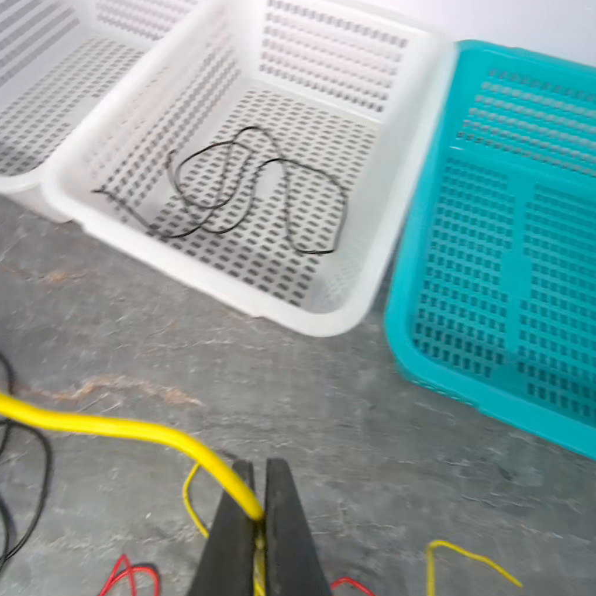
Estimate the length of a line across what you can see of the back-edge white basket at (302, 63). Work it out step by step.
True size ≈ 26.2 cm
Opposite edges: (120, 89), (410, 196)
Apparent size = √((410 - 120)² + (196 - 89)²) = 309 px
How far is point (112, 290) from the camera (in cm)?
37.7
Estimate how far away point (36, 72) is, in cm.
51.4
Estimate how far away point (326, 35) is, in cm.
44.7
